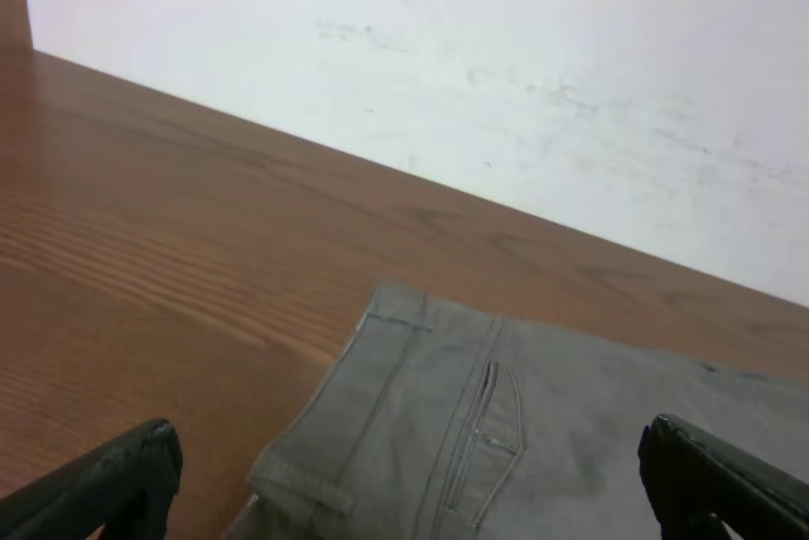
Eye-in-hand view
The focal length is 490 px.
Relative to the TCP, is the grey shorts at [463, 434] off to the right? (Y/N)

Y

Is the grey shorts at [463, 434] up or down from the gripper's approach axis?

down

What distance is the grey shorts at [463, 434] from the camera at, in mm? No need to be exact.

301 millimetres

